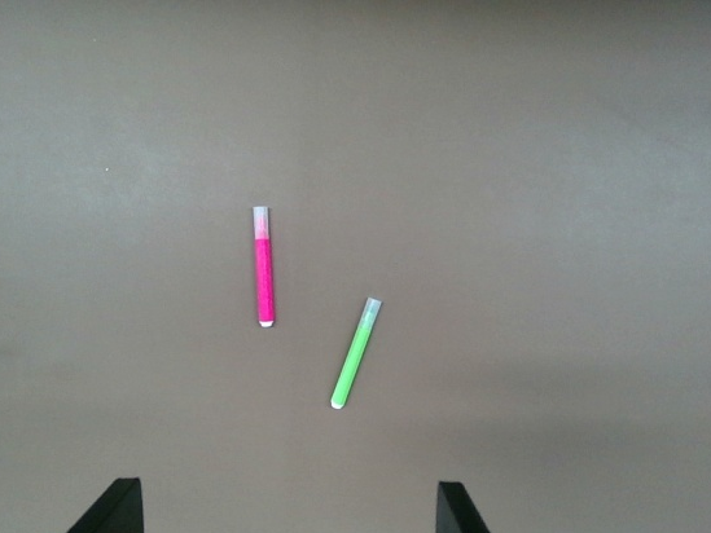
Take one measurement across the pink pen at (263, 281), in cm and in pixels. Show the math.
Physical size: about 13.1 cm
Endpoints: (260, 207), (266, 326)
Size in the image = sqrt((266 - 260)^2 + (326 - 207)^2) = 119 px
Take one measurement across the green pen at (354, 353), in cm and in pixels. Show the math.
Physical size: about 13.3 cm
Endpoints: (335, 408), (375, 298)
Size in the image = sqrt((375 - 335)^2 + (408 - 298)^2) = 117 px
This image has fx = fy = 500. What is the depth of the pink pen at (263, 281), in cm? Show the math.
Depth = focal length * physical size / size in the image = 500 * 13.1 / 119 = 55.0 cm
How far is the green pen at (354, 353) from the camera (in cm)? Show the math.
Depth = focal length * physical size / size in the image = 500 * 13.3 / 117 = 56.8 cm
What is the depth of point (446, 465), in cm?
58.6
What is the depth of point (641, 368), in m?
0.567
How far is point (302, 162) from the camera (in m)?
0.547
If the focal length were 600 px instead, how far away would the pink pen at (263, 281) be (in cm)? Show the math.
Depth = focal length * physical size / size in the image = 600 * 13.1 / 119 = 66.1 cm
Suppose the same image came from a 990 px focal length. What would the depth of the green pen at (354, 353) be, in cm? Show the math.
Depth = focal length * physical size / size in the image = 990 * 13.3 / 117 = 112.5 cm
